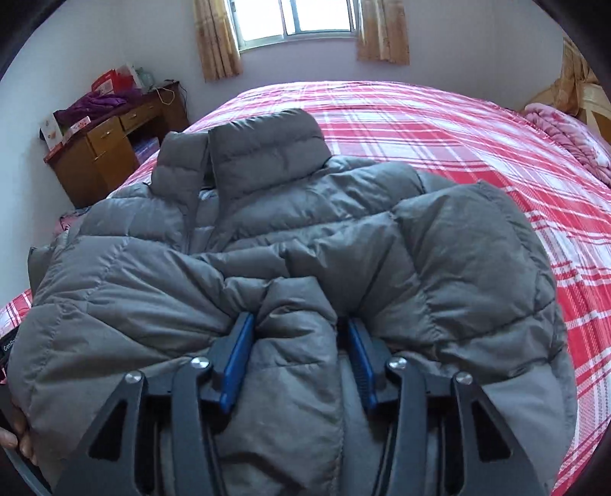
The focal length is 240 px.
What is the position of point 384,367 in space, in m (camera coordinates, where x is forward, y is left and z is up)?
(0.076, -0.032, -0.039)

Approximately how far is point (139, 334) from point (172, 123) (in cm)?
204.5

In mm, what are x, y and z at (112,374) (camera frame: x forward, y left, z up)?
(86, 101, -62)

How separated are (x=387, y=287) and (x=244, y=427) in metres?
0.09

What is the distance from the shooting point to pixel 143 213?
0.17 m

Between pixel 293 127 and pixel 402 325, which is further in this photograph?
pixel 293 127

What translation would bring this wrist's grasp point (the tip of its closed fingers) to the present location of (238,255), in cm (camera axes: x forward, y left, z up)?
(0.8, 3.7, 4.0)

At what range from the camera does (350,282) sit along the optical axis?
119mm

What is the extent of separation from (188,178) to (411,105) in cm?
54.5

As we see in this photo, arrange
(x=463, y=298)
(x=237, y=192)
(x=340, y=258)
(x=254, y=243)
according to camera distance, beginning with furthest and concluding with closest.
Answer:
(x=237, y=192) > (x=254, y=243) > (x=340, y=258) > (x=463, y=298)

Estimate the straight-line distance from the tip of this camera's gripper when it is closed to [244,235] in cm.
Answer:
7.2

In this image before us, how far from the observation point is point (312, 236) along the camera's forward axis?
14.0 centimetres

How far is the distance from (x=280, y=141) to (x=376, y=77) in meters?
1.86

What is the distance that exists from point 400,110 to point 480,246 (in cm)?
45.7

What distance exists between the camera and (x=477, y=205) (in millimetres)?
106

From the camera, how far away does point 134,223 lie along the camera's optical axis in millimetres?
166

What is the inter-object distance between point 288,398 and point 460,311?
0.273 feet

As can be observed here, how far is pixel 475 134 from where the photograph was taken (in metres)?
0.30

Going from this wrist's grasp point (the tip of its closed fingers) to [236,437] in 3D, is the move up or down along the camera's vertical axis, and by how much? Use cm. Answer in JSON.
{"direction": "down", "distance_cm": 2.1}

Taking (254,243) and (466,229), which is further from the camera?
(254,243)

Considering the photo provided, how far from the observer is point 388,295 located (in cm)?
11.3

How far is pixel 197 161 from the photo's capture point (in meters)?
0.18

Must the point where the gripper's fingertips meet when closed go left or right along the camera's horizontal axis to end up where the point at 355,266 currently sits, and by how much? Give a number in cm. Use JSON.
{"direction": "right", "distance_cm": 2.9}

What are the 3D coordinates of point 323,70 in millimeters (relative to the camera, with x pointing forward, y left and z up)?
(1360, -198, 1473)

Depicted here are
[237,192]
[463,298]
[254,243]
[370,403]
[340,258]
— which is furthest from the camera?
[237,192]

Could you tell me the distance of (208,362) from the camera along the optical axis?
0.07m

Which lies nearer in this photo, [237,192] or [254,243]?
[254,243]
